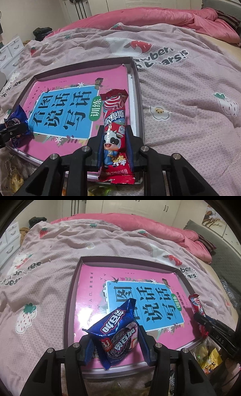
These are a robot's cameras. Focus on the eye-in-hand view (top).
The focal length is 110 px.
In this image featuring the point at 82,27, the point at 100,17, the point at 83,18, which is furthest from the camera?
the point at 83,18

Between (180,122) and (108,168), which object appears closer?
(108,168)

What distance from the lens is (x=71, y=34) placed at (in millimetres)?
440

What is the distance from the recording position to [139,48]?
0.26m

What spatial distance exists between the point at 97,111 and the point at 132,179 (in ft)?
0.39

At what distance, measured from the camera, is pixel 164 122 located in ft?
0.46

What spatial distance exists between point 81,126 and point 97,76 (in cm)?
12.0

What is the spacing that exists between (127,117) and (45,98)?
201 mm

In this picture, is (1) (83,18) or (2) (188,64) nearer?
(2) (188,64)

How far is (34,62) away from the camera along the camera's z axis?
32.8 cm

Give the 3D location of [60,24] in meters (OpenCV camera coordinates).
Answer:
(-1.629, -2.058, 2.033)

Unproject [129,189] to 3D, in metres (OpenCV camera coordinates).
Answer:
(0.012, 0.105, 0.088)

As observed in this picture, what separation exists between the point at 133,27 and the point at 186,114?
1.309 feet

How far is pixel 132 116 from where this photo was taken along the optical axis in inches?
6.03

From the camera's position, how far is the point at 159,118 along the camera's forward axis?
0.14 metres

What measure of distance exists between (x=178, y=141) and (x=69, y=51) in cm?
40.8

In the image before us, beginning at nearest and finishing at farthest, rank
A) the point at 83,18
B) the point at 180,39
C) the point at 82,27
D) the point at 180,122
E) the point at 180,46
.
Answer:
the point at 180,122, the point at 180,46, the point at 180,39, the point at 82,27, the point at 83,18

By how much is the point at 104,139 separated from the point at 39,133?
14.7 centimetres

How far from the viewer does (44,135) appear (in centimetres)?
14.4

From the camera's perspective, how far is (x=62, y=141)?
13.6cm

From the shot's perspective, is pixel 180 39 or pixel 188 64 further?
pixel 180 39

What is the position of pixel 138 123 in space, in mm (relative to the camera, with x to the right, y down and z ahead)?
(24, 32, 133)

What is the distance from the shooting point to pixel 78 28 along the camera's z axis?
0.45m
